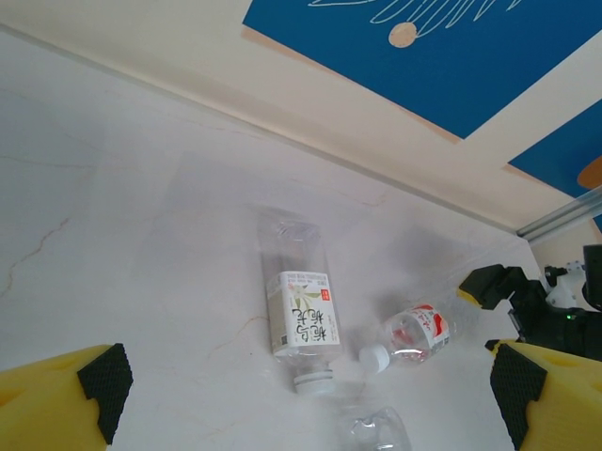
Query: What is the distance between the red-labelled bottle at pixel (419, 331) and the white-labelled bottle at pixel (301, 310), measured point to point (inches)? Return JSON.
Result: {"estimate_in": 6.1}
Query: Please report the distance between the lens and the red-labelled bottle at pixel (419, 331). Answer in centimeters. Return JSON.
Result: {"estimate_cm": 44.0}
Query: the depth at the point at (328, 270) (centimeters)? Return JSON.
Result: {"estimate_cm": 49.8}
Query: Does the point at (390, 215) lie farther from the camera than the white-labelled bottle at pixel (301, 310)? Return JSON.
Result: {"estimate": true}
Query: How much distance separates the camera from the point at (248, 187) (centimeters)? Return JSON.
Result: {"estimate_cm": 49.9}
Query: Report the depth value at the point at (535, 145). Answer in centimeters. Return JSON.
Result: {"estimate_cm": 66.0}
